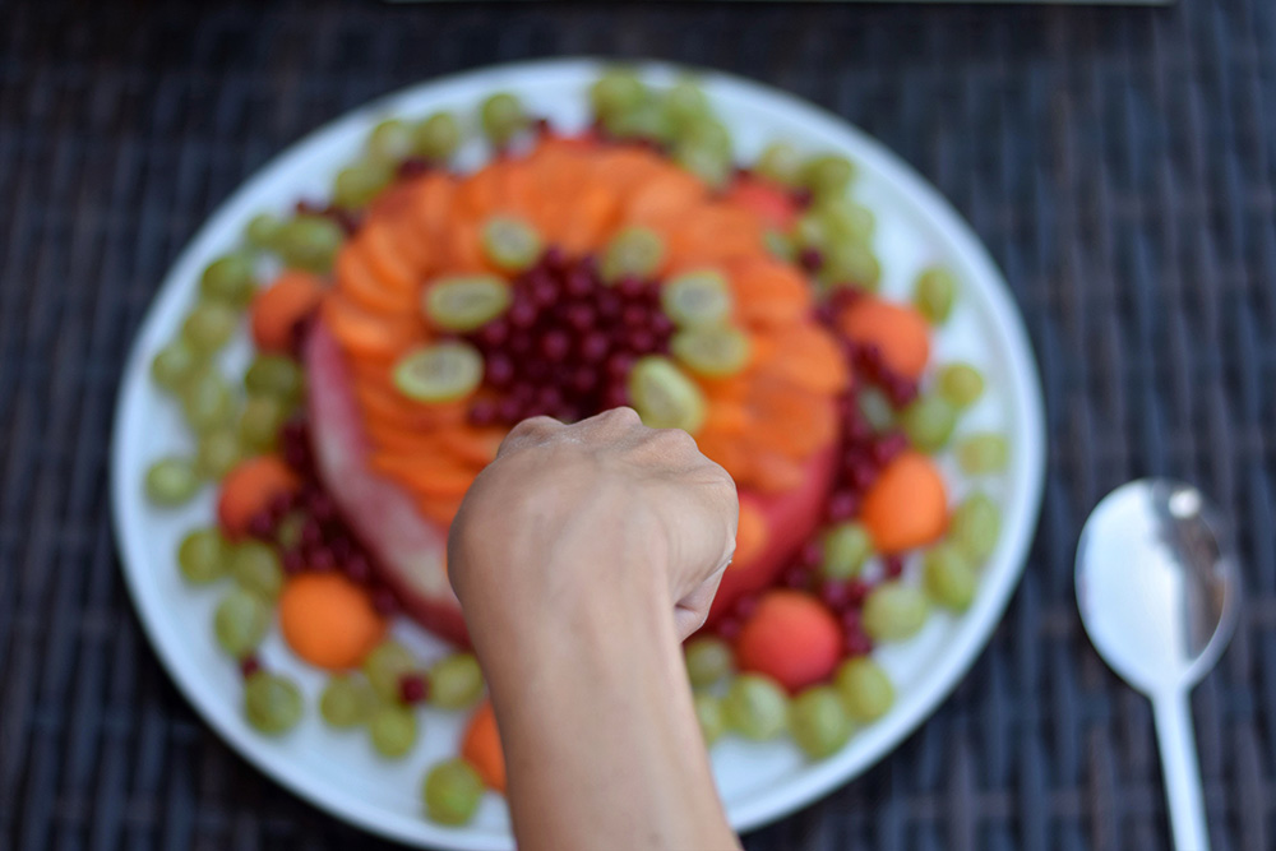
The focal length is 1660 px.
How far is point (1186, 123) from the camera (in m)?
0.675
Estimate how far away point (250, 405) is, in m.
0.593
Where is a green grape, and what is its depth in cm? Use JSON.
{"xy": [439, 371], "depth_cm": 54.1}
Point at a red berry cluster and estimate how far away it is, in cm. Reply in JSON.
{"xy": [565, 343], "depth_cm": 54.5}
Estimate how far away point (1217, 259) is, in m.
0.651
